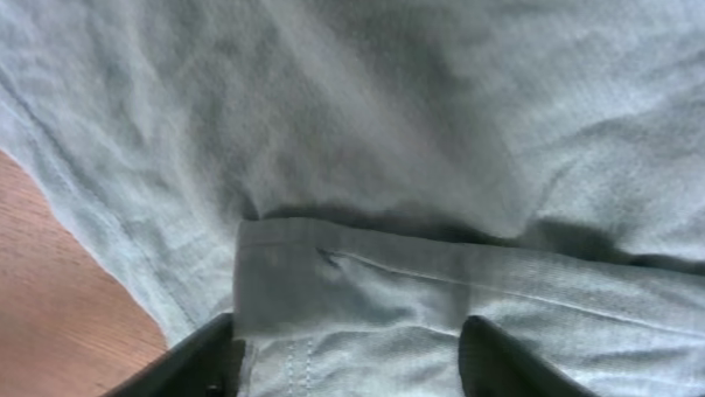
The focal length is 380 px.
the surface at 264,160 to the surface at 313,362 straight line ... 6.8cm
the surface at 253,77 to the surface at 654,27 straight line ... 9.6cm
the surface at 407,298 to the surface at 120,141 straight line ... 10.6cm
depth order the surface at 654,27 vs the surface at 407,298 - farther ... the surface at 407,298
closest to lens, the surface at 484,54 or the surface at 264,160 ... the surface at 484,54
